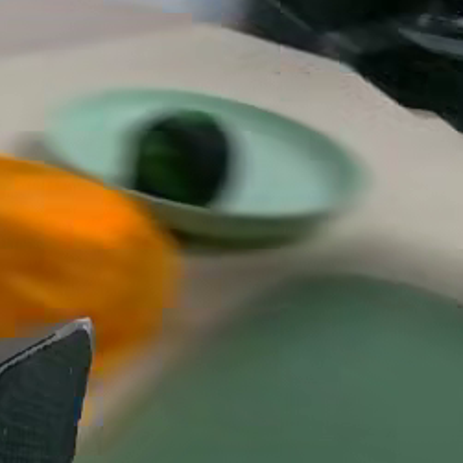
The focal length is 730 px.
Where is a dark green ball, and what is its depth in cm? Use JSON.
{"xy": [179, 157], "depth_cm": 38.3}
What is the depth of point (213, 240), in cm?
37.4
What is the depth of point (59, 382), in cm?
9.0
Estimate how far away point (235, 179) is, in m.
0.405
